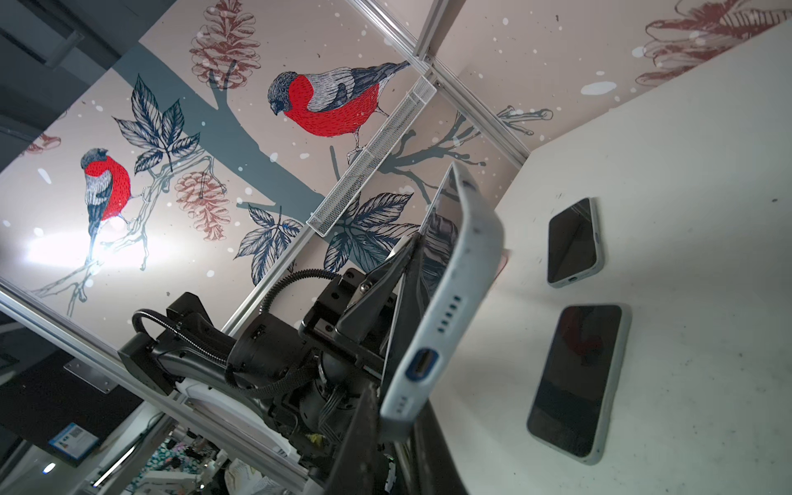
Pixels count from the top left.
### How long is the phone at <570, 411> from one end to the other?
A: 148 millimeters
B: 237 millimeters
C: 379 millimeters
A: 148 millimeters

